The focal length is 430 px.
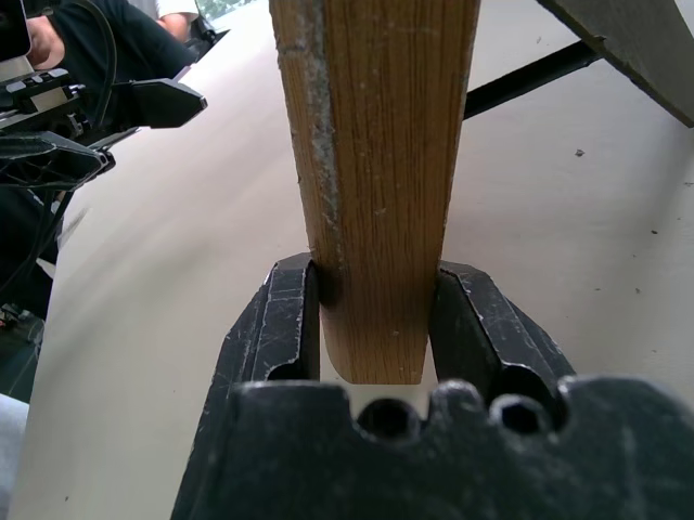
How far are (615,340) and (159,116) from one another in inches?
11.10

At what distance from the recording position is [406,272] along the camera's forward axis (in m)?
0.087

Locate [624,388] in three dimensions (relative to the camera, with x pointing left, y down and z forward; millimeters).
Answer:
(-38, 17, 56)

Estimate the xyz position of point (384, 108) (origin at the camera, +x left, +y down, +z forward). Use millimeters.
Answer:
(-7, -23, 66)

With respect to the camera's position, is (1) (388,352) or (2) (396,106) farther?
(1) (388,352)

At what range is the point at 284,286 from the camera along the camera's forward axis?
0.267ft

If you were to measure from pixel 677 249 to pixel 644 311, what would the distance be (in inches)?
0.85

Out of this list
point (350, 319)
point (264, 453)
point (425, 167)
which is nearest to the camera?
point (264, 453)

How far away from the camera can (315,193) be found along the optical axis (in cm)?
7.7

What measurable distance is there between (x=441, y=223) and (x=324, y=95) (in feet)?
0.103

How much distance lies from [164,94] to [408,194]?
255 millimetres

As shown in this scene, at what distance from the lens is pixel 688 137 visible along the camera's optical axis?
130mm

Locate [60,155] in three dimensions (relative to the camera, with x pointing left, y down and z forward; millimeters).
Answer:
(142, -53, 214)

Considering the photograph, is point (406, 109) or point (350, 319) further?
point (350, 319)

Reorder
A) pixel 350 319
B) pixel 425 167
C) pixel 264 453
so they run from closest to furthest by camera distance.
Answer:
pixel 264 453, pixel 425 167, pixel 350 319

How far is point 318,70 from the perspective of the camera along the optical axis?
64 millimetres

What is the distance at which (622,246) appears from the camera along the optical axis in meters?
0.117

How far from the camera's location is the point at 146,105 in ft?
0.903

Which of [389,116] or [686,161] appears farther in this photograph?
[686,161]

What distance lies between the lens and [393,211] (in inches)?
3.02

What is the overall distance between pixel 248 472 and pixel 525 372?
0.134 ft

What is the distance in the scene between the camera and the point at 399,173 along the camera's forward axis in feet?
0.237

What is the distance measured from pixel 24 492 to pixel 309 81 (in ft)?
0.855
